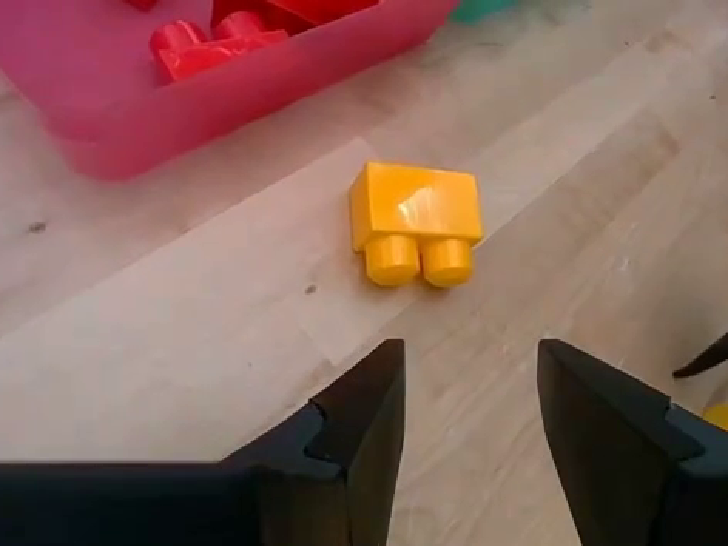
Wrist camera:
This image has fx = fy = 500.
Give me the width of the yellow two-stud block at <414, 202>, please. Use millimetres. Approx. 69 millimetres
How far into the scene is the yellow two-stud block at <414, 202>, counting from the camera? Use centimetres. Approx. 26.0 centimetres
